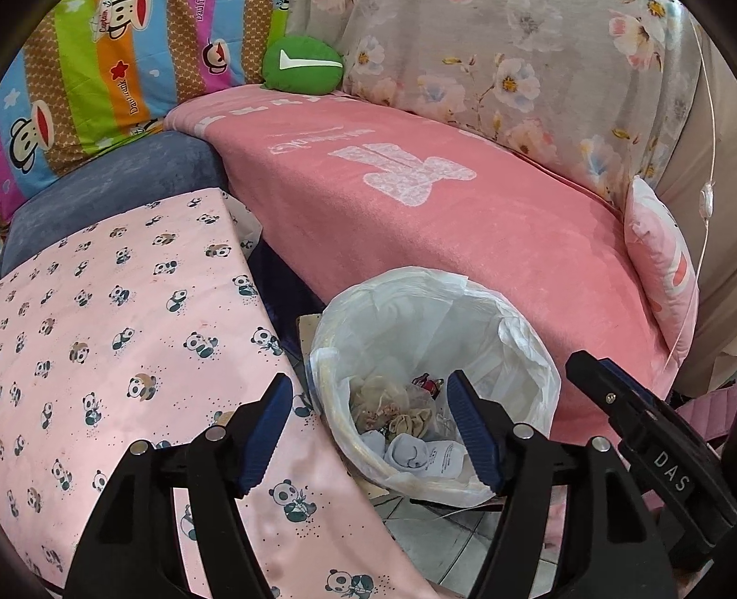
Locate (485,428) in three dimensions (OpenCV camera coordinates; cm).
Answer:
(3.7, 4.1, 7.9)

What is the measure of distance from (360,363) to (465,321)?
15.6 cm

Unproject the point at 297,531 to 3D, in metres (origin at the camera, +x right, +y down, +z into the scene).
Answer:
(-0.052, 0.171, 0.156)

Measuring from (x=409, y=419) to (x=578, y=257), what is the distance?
40.3 cm

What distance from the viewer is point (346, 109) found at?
78.9 centimetres

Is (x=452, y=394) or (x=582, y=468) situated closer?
(x=582, y=468)

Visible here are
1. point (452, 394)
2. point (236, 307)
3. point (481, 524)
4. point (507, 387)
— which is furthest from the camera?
point (481, 524)

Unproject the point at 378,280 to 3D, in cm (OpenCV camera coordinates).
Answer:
(1.2, -2.1, 31.8)

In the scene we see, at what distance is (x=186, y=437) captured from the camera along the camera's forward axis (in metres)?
0.184

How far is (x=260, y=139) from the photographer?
515mm

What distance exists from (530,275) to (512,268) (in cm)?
3.0

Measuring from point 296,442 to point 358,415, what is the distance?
210 mm

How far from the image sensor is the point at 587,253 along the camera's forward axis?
422 millimetres

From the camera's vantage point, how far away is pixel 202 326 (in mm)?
259

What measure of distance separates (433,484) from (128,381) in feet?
0.956

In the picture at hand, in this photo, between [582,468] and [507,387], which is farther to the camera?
[507,387]

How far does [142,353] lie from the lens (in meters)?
0.221

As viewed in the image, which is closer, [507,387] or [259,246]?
[507,387]

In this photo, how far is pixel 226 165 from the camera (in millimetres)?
606

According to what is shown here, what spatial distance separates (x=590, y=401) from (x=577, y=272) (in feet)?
0.685

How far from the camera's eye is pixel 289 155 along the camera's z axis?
46.9 centimetres

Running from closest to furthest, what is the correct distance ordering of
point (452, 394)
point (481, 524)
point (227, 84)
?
point (452, 394), point (481, 524), point (227, 84)

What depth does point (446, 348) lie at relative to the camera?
403 millimetres
